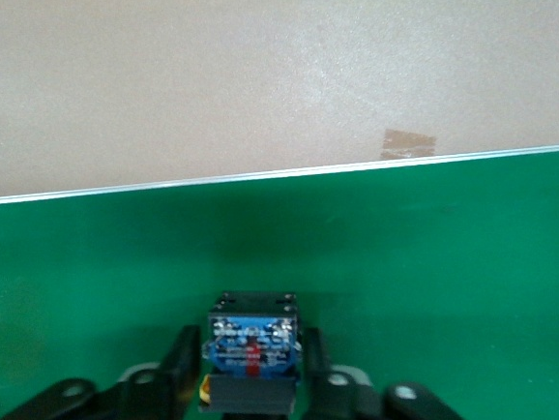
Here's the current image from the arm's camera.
sensor-to-black-and-blue button @ <250, 348> distance	13.6 centimetres
the green belt @ <431, 269> / the spot at pixel <463, 111> distance	10.5 centimetres
the green belt @ <431, 269> z distance from camera	15.4 centimetres
the spot at pixel <371, 379> distance from lens	16.4 centimetres
the spot at pixel <318, 249> z distance from camera	15.5 centimetres
deeper object, the spot at pixel <184, 398> vs the spot at pixel <434, 56>	the spot at pixel <434, 56>
depth of the spot at pixel <463, 111>	20.9 centimetres
